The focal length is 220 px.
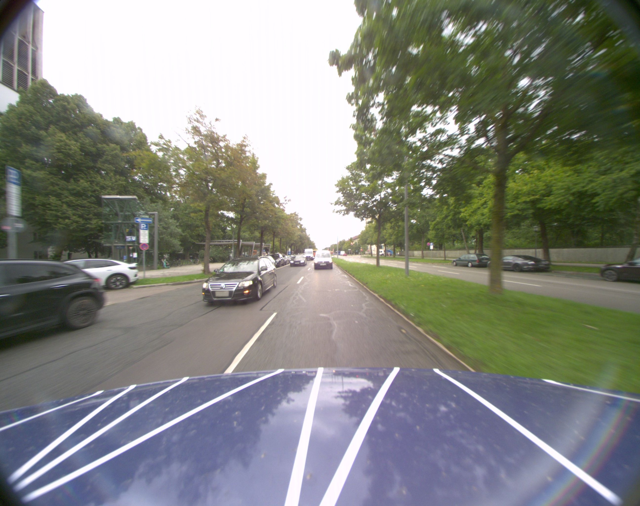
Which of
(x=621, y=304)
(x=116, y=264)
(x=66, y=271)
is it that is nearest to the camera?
(x=66, y=271)

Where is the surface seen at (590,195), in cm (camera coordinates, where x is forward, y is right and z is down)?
(1400, 1679, -372)

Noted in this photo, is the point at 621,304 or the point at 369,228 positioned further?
the point at 369,228

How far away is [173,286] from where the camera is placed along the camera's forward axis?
42.9 ft

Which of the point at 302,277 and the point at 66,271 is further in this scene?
the point at 302,277

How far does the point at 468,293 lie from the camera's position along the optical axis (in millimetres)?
7651

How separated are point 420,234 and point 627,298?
40.2 metres

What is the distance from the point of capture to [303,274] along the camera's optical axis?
17.9 meters

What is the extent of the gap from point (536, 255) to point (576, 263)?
13.7 feet

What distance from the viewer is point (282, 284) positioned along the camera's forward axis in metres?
12.2

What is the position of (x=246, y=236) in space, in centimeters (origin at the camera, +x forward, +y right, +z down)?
(6100, -2026, -520)

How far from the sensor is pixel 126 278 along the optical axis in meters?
11.6

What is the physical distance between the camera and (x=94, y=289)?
551cm

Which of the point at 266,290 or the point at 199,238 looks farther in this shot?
the point at 199,238

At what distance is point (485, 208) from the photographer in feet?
73.8

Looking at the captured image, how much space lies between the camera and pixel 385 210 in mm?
16481

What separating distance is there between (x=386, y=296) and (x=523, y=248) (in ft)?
128

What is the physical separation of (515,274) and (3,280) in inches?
938

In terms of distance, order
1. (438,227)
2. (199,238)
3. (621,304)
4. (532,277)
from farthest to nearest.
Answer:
(199,238)
(438,227)
(532,277)
(621,304)

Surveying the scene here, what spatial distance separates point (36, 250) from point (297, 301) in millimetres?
40719

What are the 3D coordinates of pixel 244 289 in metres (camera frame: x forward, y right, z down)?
(7.06, -2.42, 1.06)

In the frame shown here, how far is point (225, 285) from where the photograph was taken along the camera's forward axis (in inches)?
266

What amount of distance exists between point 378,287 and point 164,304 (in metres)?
8.17
